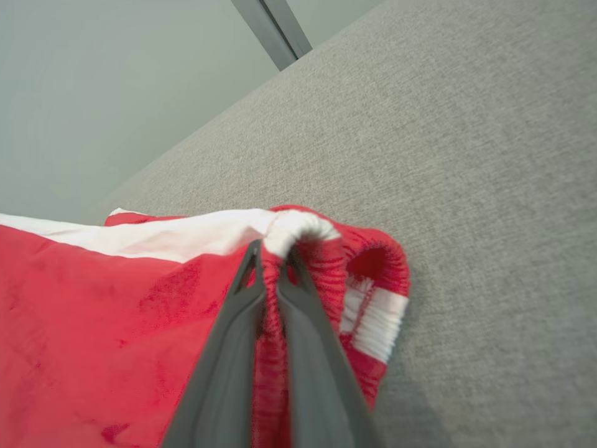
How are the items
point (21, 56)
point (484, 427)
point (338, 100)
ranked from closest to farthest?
point (484, 427) < point (338, 100) < point (21, 56)

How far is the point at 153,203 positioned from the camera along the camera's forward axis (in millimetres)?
286

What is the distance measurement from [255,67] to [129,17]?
0.785 ft

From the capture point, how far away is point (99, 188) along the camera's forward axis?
79.7 cm

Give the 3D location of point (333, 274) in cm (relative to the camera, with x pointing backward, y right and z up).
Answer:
(-9.9, 1.1, -1.6)

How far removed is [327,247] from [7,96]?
0.846 meters

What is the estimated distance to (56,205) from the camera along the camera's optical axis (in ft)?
2.739

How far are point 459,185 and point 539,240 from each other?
1.36 inches

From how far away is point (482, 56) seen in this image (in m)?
0.165

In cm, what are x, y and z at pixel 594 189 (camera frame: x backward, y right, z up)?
(-10.8, 9.6, 1.1)

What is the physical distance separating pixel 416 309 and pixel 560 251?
47 mm

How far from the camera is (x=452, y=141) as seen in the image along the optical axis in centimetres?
14.6

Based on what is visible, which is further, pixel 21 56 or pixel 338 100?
pixel 21 56

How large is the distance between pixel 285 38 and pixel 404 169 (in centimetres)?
52.5

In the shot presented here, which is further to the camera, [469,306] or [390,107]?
[390,107]

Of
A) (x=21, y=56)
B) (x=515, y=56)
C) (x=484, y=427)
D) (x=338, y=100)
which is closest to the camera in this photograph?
(x=484, y=427)

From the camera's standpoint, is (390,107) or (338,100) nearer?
(390,107)

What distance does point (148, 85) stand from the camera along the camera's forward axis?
0.597 metres

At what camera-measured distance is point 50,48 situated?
0.517m

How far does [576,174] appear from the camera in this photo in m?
0.113

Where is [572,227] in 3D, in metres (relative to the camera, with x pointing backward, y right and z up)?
(-0.106, 0.087, -0.001)

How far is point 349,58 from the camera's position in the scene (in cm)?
23.9

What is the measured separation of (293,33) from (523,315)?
590 mm
